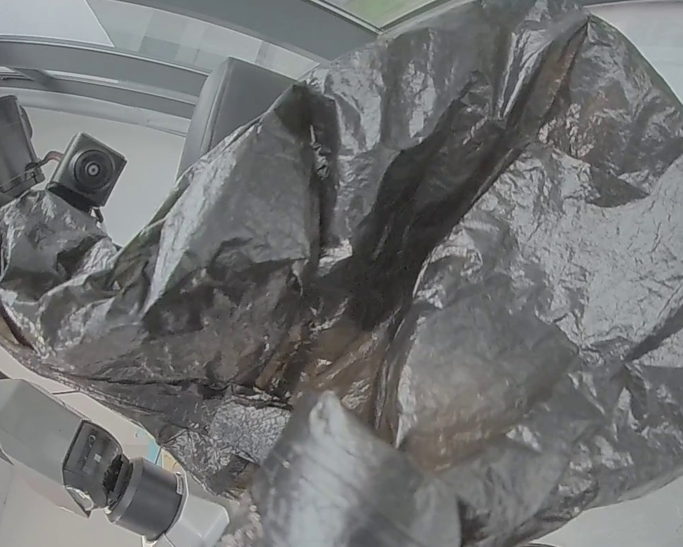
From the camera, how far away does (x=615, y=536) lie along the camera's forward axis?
267 mm

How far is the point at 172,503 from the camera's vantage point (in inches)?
13.61

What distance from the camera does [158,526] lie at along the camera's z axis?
330mm

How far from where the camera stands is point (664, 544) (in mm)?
217

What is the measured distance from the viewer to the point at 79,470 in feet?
0.984

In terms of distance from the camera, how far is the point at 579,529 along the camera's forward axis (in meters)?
0.307

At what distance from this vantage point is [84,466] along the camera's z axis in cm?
30.7
